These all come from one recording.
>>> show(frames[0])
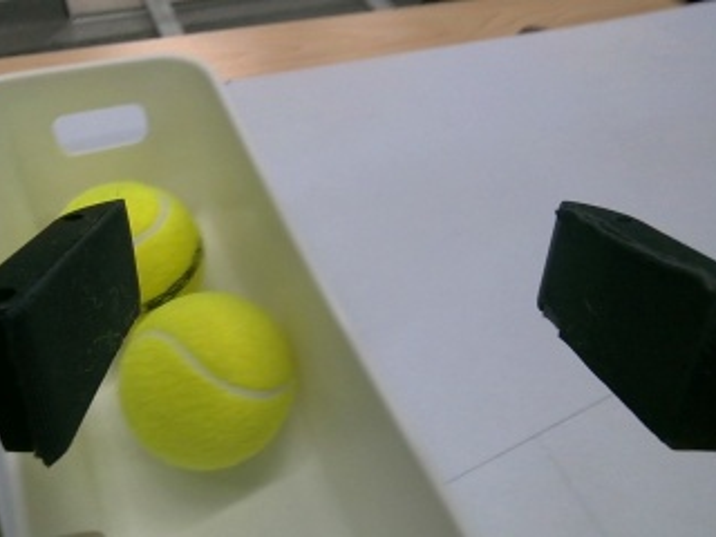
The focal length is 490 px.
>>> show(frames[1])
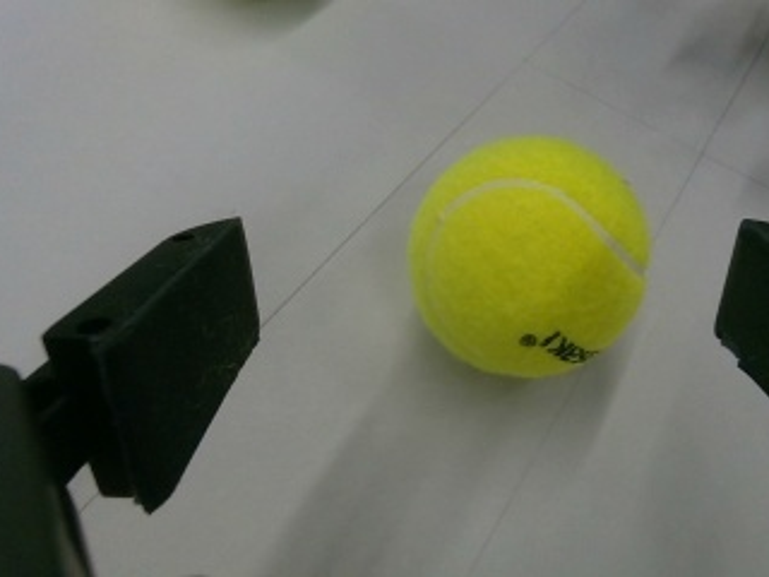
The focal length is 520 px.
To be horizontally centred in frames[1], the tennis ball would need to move left.
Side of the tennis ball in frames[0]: left.
